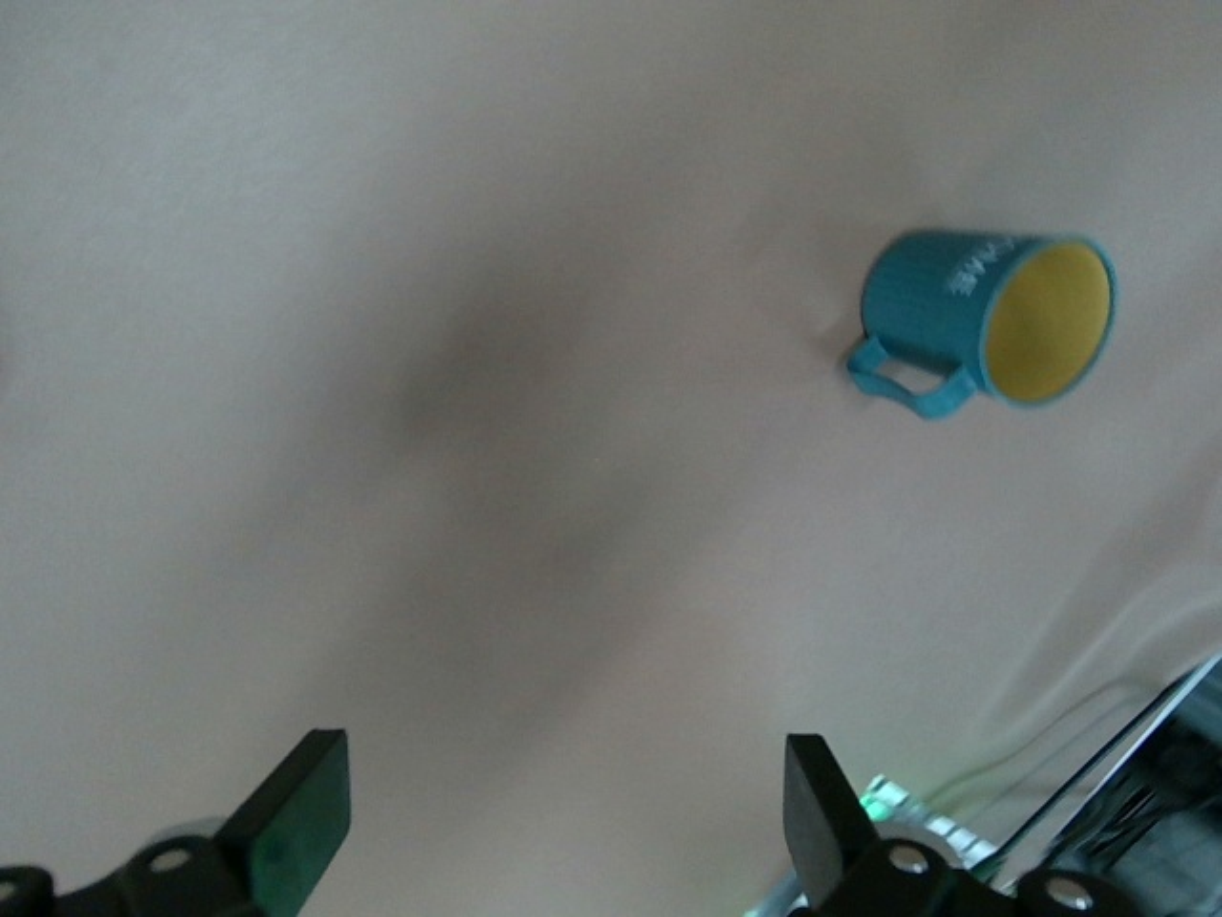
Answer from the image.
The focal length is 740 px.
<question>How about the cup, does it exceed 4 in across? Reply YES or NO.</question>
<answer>NO</answer>
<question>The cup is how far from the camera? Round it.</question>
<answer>About 14 in from the camera.</answer>
